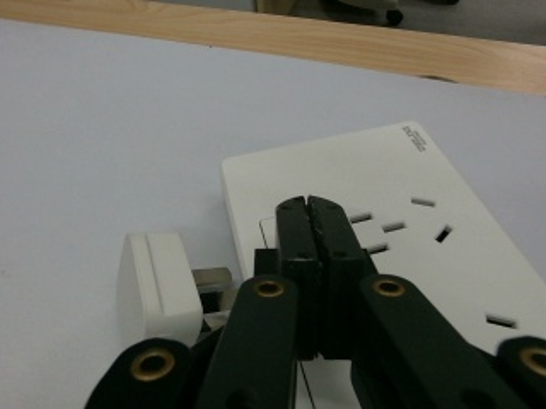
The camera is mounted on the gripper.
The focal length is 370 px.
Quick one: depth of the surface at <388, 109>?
Approx. 19.9 cm.
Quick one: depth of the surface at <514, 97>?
Approx. 20.3 cm.
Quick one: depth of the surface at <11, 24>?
Approx. 27.8 cm.
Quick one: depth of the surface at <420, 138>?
Approx. 14.8 cm.
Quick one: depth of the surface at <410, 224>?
Approx. 12.3 cm.
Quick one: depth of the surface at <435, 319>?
Approx. 6.0 cm.
